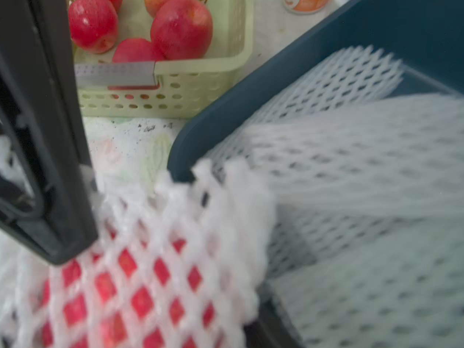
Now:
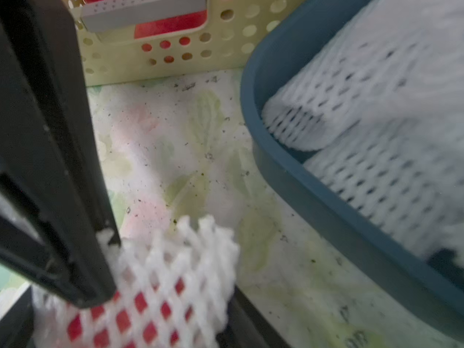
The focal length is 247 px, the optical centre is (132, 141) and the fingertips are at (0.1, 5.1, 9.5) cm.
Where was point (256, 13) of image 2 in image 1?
[198, 87]
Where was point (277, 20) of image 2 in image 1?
[213, 95]
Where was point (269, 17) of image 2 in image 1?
[207, 92]
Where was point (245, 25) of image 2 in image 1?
[190, 93]
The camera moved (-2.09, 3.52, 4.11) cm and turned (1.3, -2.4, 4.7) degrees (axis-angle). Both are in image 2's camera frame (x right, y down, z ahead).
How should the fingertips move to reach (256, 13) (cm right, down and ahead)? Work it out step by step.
In image 1: (198, 87)
Lens distortion: small
With the camera's turn undone = (198, 87) rotated by (-1.3, 2.4, -4.7) degrees = (204, 87)
Parallax in y = 87 - 13 = 74 px
Pixels from centre = 87 - 141 = -54 px
Depth = (focal length · move down - pixels from centre · move ahead) / parallax = (247 · 3.52 - (-54) · 4.11) / 74 = (869.44 - (-221.94)) / 74 = 1091.38 / 74 = 14.7 cm
Right of the camera ≈ 7.4 cm
Down from the camera ≈ -7.2 cm
Offset = (right, down, depth) - fingertips = (7.4, -7.2, 14.7) - (0.1, 5.1, 9.5) = (7.3, -12.3, 5.2) cm
Between the fingers? no
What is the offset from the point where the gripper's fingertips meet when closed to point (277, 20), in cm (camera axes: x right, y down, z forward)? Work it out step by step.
In image 1: (213, 95)
Lens distortion: small
With the camera's turn undone = (213, 95) rotated by (-1.3, 2.4, -4.7) degrees = (220, 93)
Parallax in y = 93 - 20 = 73 px
Pixels from centre = 93 - 141 = -48 px
Depth = (focal length · move down - pixels from centre · move ahead) / parallax = (247 · 3.52 - (-48) · 4.11) / 73 = (869.44 - (-197.28)) / 73 = 1066.72 / 73 = 14.6 cm
Right of the camera ≈ 8.6 cm
Down from the camera ≈ -6.7 cm
Offset = (right, down, depth) - fingertips = (8.6, -6.7, 14.6) - (0.1, 5.1, 9.5) = (8.5, -11.8, 5.1) cm
Between the fingers? no
